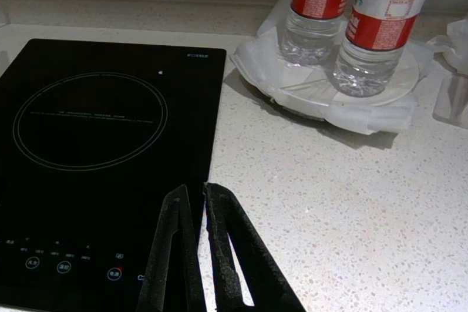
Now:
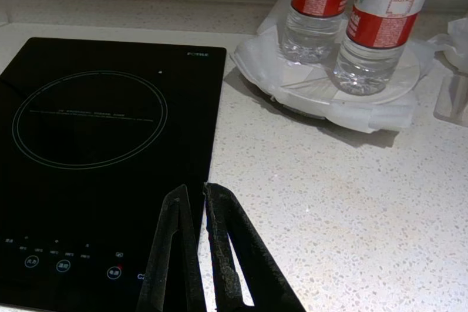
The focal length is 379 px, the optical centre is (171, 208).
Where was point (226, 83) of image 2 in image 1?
[226, 85]
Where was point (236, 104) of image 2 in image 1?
[236, 105]
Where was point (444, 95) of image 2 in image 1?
[443, 96]
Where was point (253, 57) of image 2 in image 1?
[253, 59]
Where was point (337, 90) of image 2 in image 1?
[337, 91]
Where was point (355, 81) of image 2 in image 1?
[354, 83]
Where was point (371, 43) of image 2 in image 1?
[371, 45]
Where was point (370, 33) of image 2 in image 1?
[369, 35]
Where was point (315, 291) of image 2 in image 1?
[314, 292]
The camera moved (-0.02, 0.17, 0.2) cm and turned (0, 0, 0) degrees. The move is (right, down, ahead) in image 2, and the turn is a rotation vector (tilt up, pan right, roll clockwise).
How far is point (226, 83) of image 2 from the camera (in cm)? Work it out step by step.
In image 1: (226, 85)
Lens distortion: small
With the camera's turn undone = (226, 85) rotated by (0, 0, 0) degrees = (226, 85)
Disparity in y = 85 − 83 = 2 px, too small to triangulate
Depth by eye ≈ 49.6 cm
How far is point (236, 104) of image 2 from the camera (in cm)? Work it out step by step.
In image 1: (236, 105)
Lens distortion: small
With the camera's turn undone = (236, 105) rotated by (0, 0, 0) degrees = (236, 105)
Disparity in y = 105 − 104 = 1 px, too small to triangulate
Depth by eye ≈ 46.9 cm
